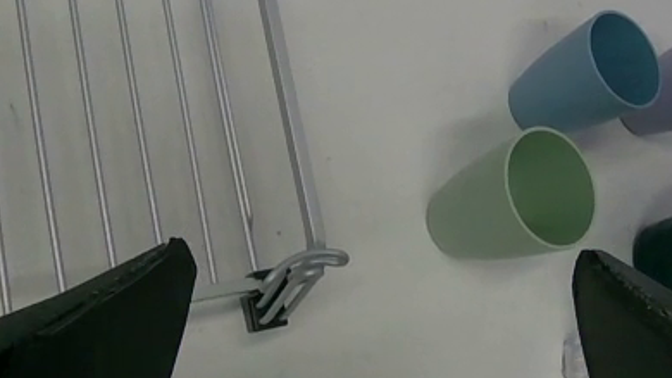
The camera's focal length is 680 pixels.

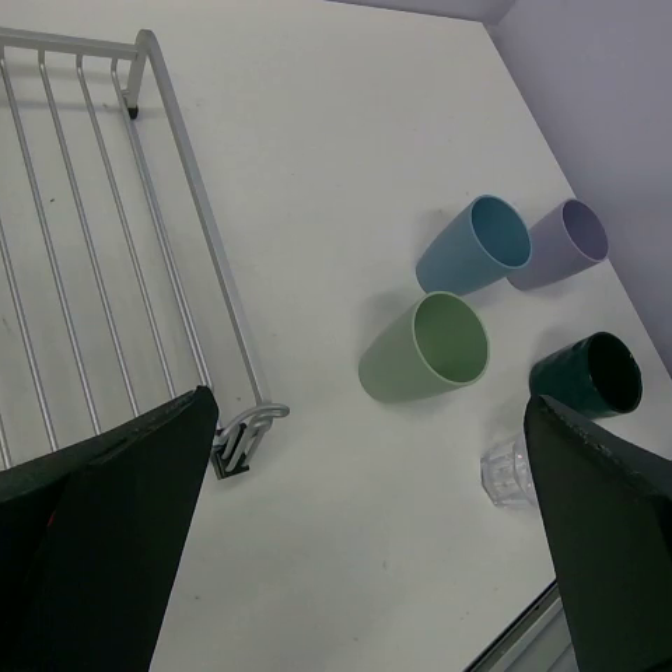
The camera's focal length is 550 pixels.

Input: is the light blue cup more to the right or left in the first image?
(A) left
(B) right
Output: (B) right
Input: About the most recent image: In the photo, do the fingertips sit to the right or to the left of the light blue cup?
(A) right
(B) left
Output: (B) left
